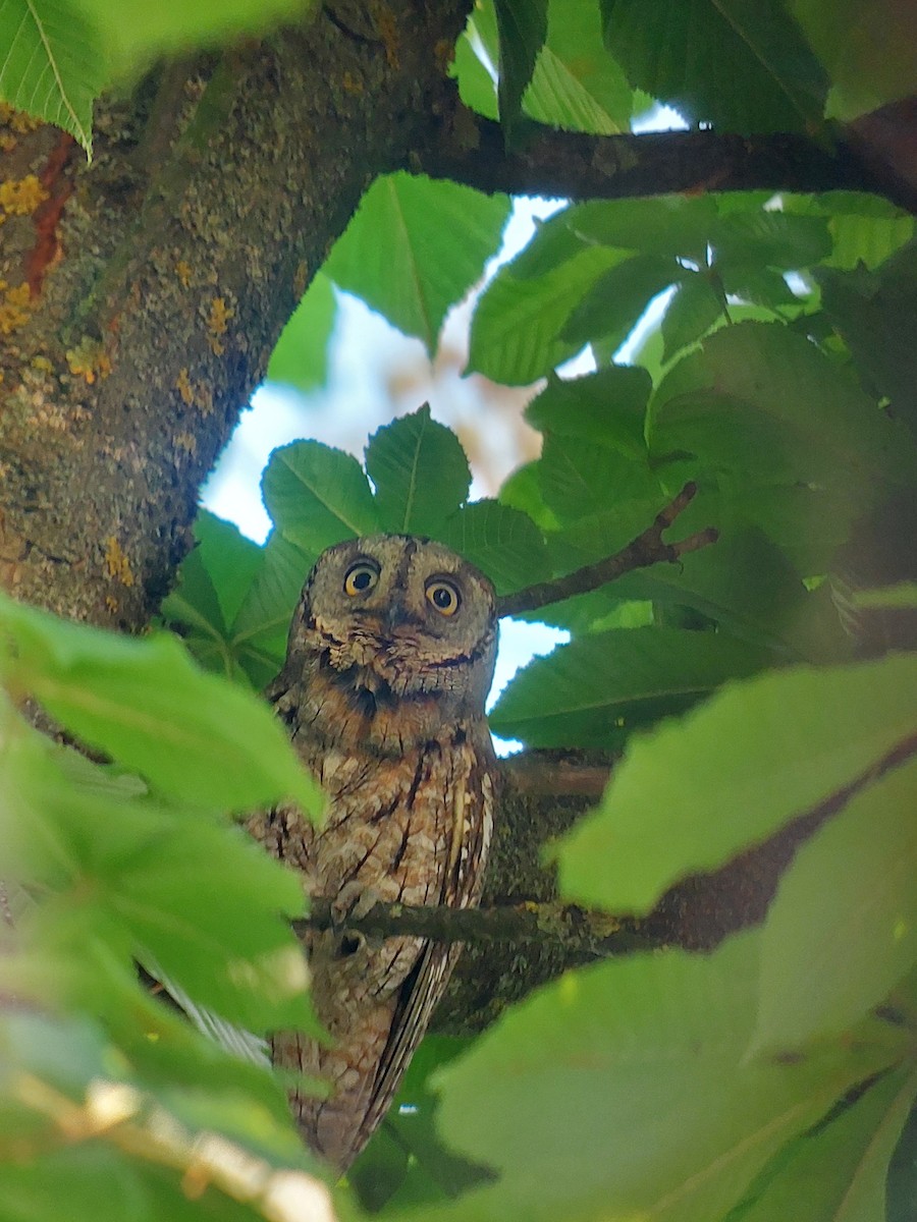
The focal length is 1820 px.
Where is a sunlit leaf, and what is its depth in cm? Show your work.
Pixel: (617, 683)
Edges: (490, 717), (762, 649)
Apparent span = sqrt((762 - 490)^2 + (717 - 649)^2) = 280 px
True span: about 8.0 cm
Depth = focal length * true span / apparent span = 1820 * 8.0 / 280 = 52.0 cm
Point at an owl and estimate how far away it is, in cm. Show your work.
Pixel: (381, 802)
Edges: (342, 1169), (406, 539)
Apparent span = sqrt((406 - 342)^2 + (1169 - 539)^2) = 633 px
True span: about 22.6 cm
Depth = focal length * true span / apparent span = 1820 * 22.6 / 633 = 65.0 cm
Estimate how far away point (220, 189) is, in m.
0.517
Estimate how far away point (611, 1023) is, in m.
0.347
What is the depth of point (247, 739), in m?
0.317
